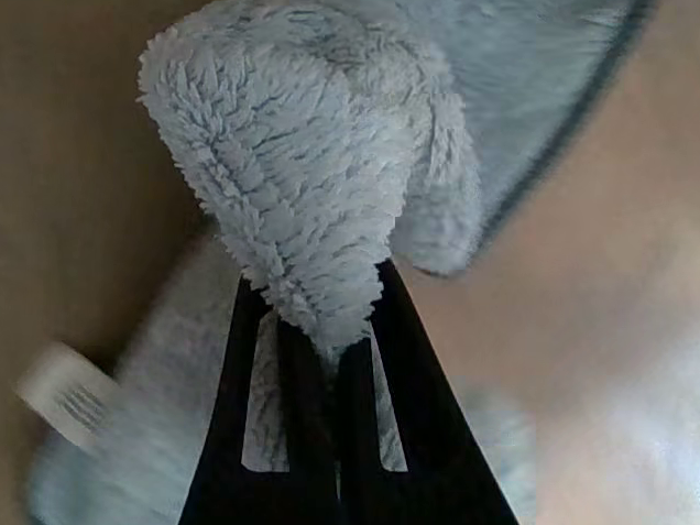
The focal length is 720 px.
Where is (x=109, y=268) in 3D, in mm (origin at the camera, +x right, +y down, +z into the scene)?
(-61, 1, 175)

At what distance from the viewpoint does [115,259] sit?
0.573 feet

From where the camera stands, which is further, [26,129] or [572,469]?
[572,469]

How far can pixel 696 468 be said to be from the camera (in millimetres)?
498

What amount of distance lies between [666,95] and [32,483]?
0.239m

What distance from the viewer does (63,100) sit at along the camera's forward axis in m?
0.146

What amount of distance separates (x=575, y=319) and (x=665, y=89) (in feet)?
0.326

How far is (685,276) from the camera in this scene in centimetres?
33.7

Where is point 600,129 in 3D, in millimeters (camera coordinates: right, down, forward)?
(80, -43, 247)

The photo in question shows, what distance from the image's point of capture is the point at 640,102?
25.1 centimetres

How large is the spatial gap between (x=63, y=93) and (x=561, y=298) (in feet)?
0.698

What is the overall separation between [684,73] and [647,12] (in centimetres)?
3.6

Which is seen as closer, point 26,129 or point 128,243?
point 26,129

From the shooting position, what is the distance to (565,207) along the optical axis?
0.858 feet

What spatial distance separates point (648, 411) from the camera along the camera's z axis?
404 millimetres

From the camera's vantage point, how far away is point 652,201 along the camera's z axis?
0.946ft

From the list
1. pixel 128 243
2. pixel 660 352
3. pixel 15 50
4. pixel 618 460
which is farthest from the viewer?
pixel 618 460
